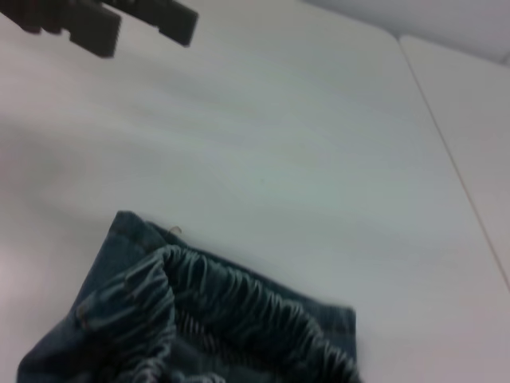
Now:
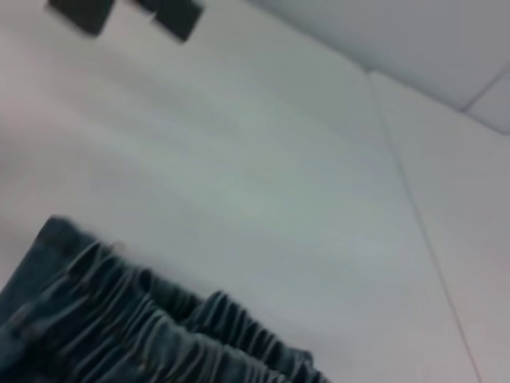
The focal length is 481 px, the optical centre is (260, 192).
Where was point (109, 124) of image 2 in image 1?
[153, 127]
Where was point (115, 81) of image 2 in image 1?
[153, 88]
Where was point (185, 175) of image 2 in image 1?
[223, 163]
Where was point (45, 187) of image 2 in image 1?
[108, 188]
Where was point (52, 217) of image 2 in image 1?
[119, 212]
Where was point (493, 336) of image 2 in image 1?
out of view
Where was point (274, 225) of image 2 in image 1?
[308, 196]
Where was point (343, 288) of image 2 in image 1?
[377, 245]
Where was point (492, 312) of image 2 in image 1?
out of view
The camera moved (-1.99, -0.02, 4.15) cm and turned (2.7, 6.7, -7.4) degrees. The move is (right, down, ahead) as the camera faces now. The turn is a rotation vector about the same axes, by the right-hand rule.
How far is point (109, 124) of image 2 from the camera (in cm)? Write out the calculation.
In image 1: (153, 127)
Lens distortion: small
Without the rotation = (153, 127) rotated by (-2.7, -6.7, 7.4) degrees = (101, 131)
Shift in x = 101 - 109 = -8 px, too small to triangulate
Depth by eye ≈ 34.9 cm
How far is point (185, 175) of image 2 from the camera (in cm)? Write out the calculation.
In image 1: (223, 163)
Lens distortion: small
Without the rotation = (223, 163) rotated by (-2.7, -6.7, 7.4) degrees = (169, 177)
Shift in x = 169 - 185 = -16 px
Pixels from centre = 169 - 260 = -91 px
Depth = (focal length * move right - pixels from centre * move ahead) / shift = (481 * (-1.99) - (-91) * 4.15) / (-16) = (-957.19 - (-377.65)) / (-16) = -579.54 / (-16) = 36.2 cm
